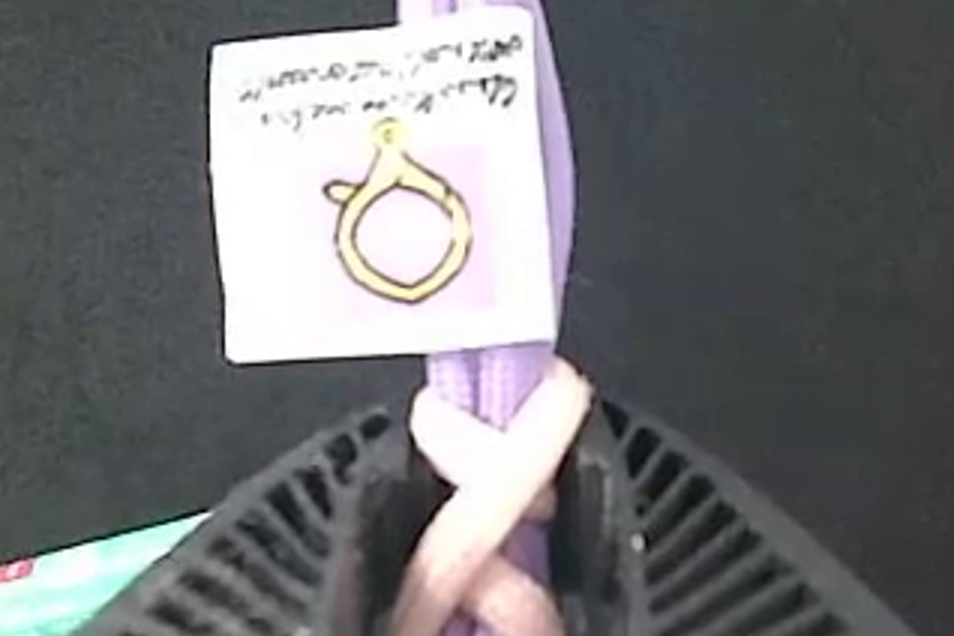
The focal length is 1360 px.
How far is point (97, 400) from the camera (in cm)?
34.8
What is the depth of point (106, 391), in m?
0.349
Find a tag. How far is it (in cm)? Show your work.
Position in the image: (373, 151)
Edge pixels: (215, 197), (542, 174)
Apparent size = sqrt((542 - 215)^2 + (197 - 174)^2) = 328 px
True size: about 3.3 cm
Depth = focal length * true size / apparent size = 1360 * 3.3 / 328 = 13.7 cm
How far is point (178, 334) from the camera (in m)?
0.354
